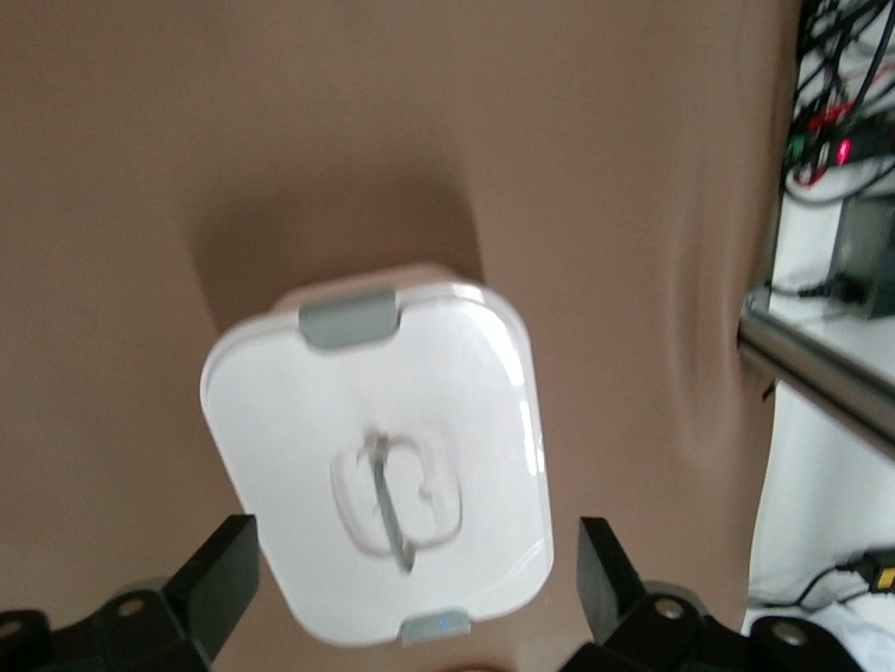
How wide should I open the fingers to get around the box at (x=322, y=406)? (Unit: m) approximately 0.233 m
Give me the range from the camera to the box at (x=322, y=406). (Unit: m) approximately 0.380 m
